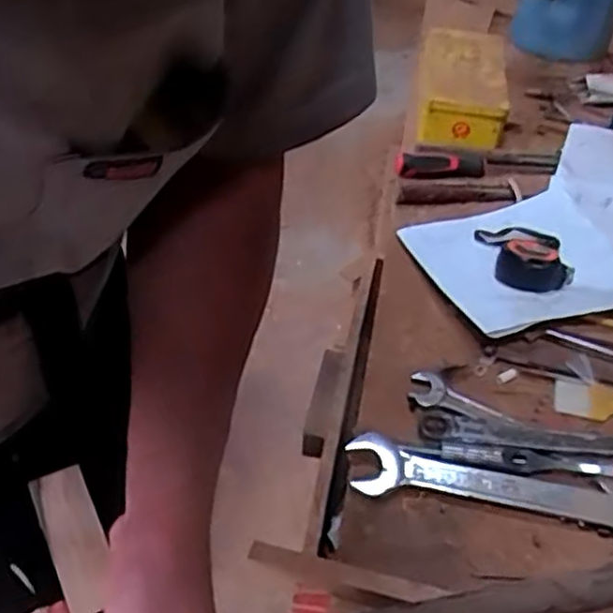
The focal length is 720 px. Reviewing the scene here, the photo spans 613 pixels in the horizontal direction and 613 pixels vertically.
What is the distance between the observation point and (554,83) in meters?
1.036

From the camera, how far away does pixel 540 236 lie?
74.6 cm

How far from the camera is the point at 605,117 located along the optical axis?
0.934 meters

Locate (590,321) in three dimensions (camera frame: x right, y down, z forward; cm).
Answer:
(27.2, 1.4, 68.2)

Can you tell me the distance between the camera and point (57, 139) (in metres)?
0.250

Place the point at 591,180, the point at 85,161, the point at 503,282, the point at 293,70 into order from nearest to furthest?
1. the point at 85,161
2. the point at 293,70
3. the point at 503,282
4. the point at 591,180

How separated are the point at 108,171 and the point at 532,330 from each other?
49.5 centimetres

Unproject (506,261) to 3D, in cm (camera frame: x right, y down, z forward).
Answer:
(19.8, -4.5, 70.9)

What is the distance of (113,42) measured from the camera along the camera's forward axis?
235mm

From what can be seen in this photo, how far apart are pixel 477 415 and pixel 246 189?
0.308 metres

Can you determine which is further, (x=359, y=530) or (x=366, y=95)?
(x=359, y=530)

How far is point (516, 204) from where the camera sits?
79.7 cm

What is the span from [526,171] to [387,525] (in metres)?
0.526

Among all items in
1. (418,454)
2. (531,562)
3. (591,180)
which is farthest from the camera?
(591,180)

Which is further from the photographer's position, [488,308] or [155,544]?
[488,308]

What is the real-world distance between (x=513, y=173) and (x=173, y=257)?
0.598 m

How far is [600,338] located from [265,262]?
381 mm

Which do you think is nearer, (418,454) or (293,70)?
(293,70)

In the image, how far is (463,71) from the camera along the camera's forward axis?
934mm

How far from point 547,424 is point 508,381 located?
0.174 ft

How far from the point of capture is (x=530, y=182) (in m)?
0.864

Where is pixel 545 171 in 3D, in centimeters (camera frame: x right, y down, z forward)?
(28.8, -16.2, 86.5)

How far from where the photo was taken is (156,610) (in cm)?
36.5
